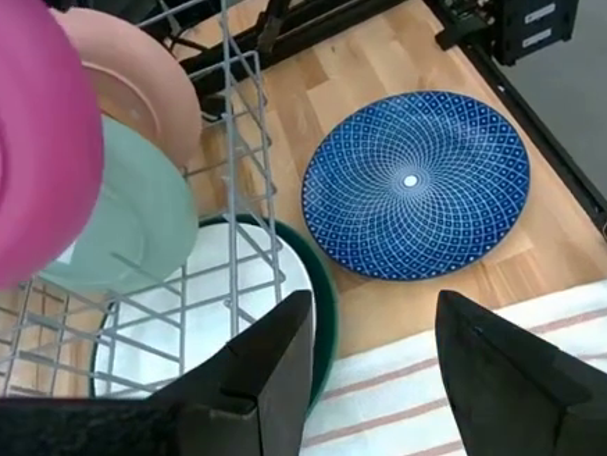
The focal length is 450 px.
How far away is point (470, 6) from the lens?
0.634 m

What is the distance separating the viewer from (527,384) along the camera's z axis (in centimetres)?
6.3

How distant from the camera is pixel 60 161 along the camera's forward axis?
227 millimetres

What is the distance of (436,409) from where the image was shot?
34.3 cm

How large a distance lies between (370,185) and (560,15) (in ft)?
1.525

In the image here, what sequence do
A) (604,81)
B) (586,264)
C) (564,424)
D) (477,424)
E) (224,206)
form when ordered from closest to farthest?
1. (564,424)
2. (477,424)
3. (586,264)
4. (224,206)
5. (604,81)

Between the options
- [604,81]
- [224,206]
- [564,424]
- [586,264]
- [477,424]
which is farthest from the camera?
[604,81]

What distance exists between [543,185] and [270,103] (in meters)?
0.344

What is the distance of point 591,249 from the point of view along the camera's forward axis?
0.361 metres

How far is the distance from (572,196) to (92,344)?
500mm

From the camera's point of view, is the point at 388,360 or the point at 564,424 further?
the point at 388,360

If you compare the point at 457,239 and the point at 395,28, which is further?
the point at 395,28

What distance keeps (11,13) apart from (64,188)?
8.1cm

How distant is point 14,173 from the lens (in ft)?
0.716

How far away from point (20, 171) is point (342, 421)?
0.944ft

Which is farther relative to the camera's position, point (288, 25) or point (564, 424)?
point (288, 25)

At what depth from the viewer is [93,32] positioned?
15.44 inches

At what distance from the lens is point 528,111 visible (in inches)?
17.60

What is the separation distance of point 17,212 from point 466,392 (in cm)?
22.6

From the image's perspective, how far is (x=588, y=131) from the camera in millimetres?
1167

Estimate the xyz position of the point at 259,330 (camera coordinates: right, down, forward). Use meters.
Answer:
(-0.008, 0.019, 0.082)

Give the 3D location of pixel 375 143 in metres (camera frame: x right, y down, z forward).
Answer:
(0.076, -0.088, 0.472)

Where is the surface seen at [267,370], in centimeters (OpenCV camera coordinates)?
(-0.5, 2.1, 6.7)
